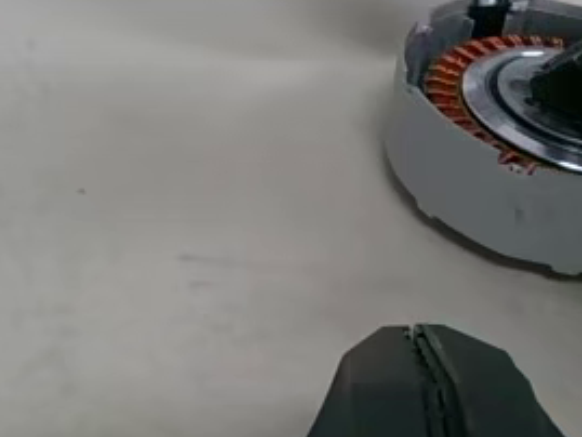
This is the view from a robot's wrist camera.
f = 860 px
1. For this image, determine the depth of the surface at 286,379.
6.2 in
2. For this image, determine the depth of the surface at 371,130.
9.1 in
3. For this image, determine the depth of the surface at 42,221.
7.3 in
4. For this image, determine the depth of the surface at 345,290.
7.0 in
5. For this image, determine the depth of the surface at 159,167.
8.1 in
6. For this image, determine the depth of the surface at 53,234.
7.2 in
